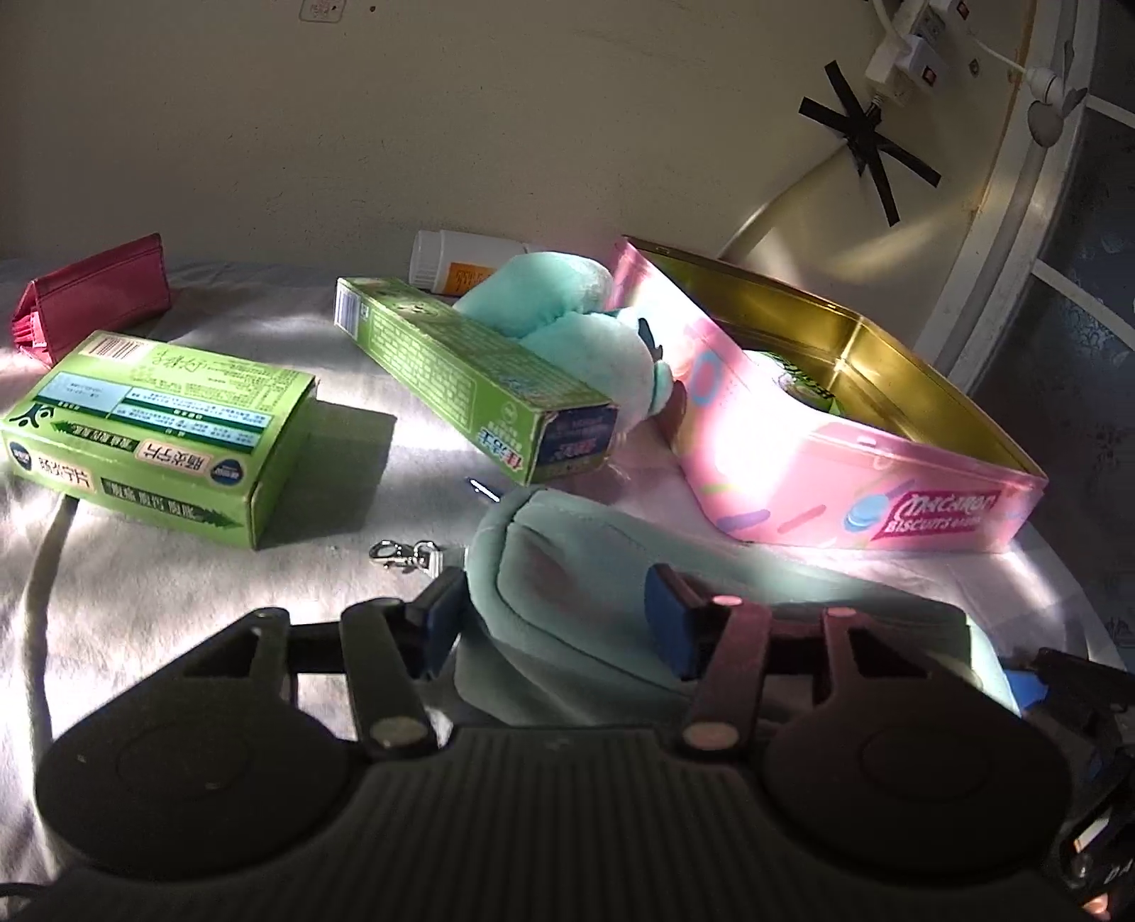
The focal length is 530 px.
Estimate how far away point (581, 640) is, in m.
0.126
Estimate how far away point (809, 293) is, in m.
0.483
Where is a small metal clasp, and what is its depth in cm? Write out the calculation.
Location: (405, 554)
Endpoints: (372, 545), (444, 562)
Span in pixels = √((444 - 372)² + (562 - 545)²) = 74 px
Physical span ≈ 2.6 cm
Depth = focal length × physical span / span in pixels = 530 × 2.6 / 74 = 18.6 cm
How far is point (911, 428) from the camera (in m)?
0.425
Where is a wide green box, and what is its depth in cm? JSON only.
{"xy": [164, 419], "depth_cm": 15.1}
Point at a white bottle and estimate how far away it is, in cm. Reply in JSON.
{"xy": [455, 259], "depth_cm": 36.4}
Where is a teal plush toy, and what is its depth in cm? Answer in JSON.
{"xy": [575, 320], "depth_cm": 23.7}
